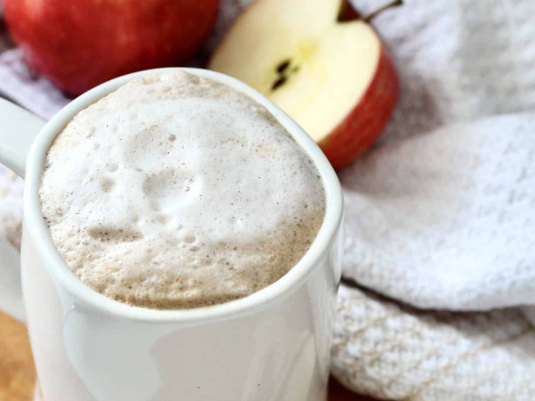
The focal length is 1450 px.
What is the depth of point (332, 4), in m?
0.575
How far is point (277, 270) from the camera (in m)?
0.419
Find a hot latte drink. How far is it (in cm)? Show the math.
Position in the image: (178, 194)
Endpoints: (41, 183), (321, 205)
Size in pixels = √((321 - 41)² + (205 - 183)²) = 281 px
Physical size ≈ 8.3 cm
Depth = focal length · physical size / size in pixels = 1450 · 8.3 / 281 = 42.8 cm
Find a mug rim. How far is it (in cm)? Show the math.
Position in the image: (177, 313)
Endpoints: (23, 202), (339, 227)
Size in pixels = √((339 - 23)² + (227 - 202)²) = 317 px
Physical size ≈ 9.1 cm
Depth = focal length · physical size / size in pixels = 1450 · 9.1 / 317 = 41.6 cm
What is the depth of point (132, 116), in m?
0.437
